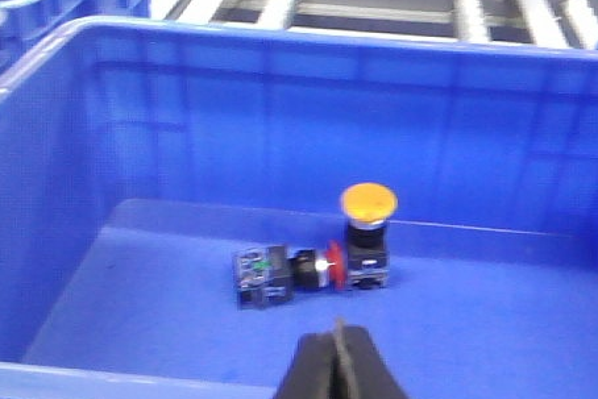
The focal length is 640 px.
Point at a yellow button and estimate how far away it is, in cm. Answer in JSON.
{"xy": [369, 203], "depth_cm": 44.3}
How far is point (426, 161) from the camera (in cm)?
50.4
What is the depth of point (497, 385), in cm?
41.3
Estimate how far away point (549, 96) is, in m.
0.461
